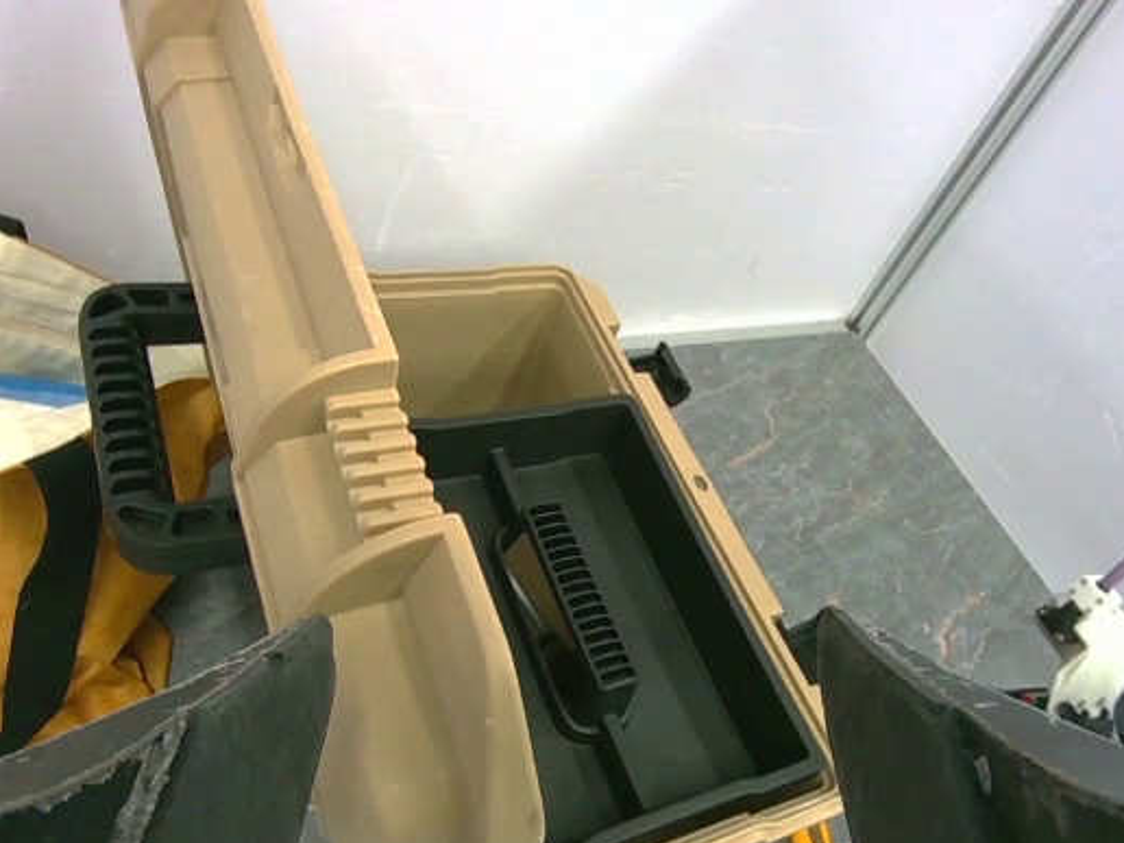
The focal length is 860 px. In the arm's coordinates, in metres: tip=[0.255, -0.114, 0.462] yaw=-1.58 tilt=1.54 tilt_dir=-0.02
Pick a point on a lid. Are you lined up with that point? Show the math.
Lid: pixel (430, 807)
Where the gripper would land if lowered straight down: (525, 731)
Error right in the image ≈ -0.016 m
Error up in the image ≈ -0.010 m
Image right, in the arm's axes = (cos(yaw), sin(yaw)) = (cos(-1.58), sin(-1.58)) = (-0.009, -1.000)
Image up, in the arm's axes = (-sin(yaw), cos(yaw)) = (1.000, -0.009)
Move = error right × image right + error up × image up = -0.016 × (-0.009, -1.000) + (-0.010) × (1.000, -0.009) = (-0.010, 0.016) m
Target = tip + move = (0.255, -0.114) + (-0.010, 0.016) = (0.245, -0.098) m
Distance to move = √((-0.010)² + 0.016²) = 0.019 m
Lined up (within 0.02 m)? 0.019 < 0.02, so yes
